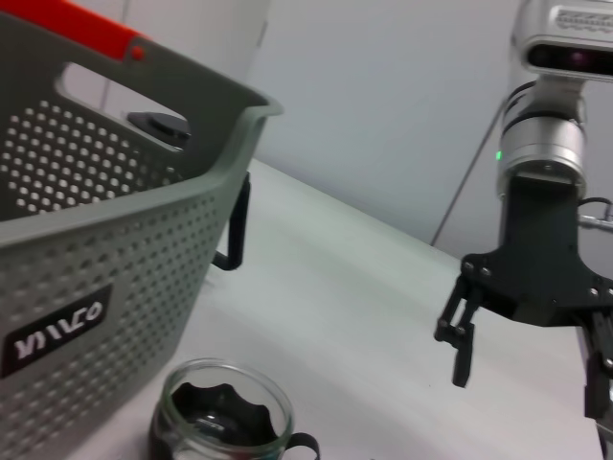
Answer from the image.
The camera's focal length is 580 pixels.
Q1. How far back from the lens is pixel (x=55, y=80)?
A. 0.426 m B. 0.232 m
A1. A

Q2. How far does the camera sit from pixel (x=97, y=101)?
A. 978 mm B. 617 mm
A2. B

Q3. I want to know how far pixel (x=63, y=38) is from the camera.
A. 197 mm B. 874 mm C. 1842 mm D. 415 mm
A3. D

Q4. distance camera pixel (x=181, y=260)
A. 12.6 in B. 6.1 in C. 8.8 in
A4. A

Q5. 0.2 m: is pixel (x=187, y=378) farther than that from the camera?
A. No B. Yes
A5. B

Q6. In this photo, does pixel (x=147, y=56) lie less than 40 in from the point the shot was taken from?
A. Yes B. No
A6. A

